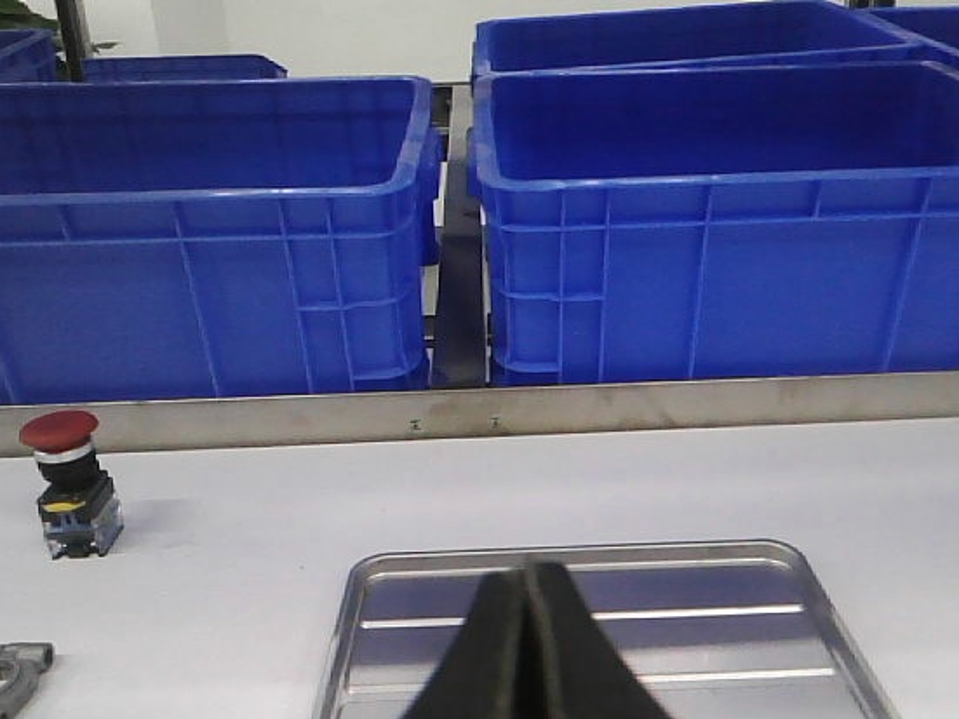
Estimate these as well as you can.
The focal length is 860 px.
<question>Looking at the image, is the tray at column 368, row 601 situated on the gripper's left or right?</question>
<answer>left</answer>
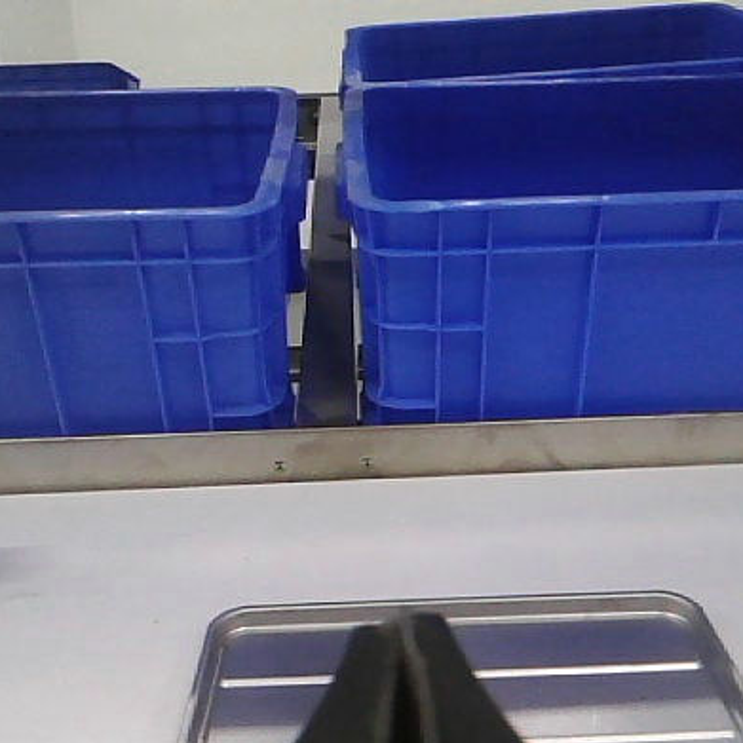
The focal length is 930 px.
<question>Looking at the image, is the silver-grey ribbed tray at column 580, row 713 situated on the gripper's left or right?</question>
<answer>right</answer>
